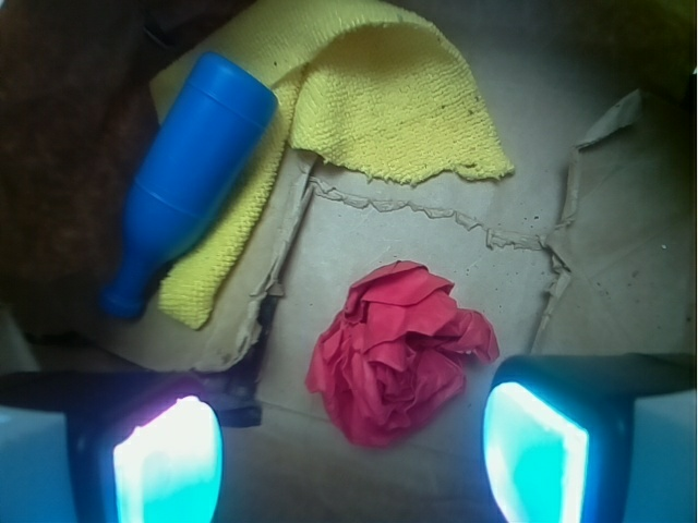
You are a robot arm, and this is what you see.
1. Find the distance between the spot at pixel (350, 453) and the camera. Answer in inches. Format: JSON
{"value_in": 5.5}
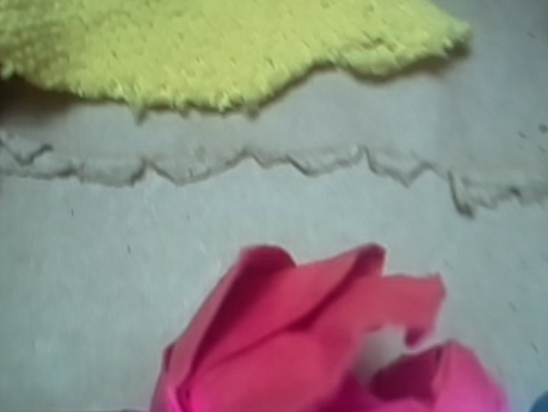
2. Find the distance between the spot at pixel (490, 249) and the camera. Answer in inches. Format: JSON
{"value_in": 3.4}
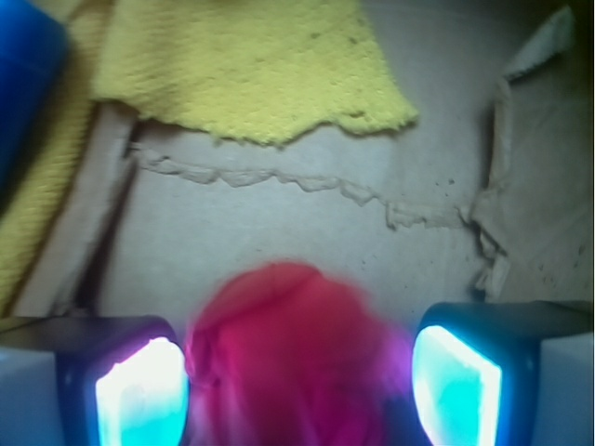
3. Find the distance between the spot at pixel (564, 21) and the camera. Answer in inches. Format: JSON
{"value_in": 2.6}
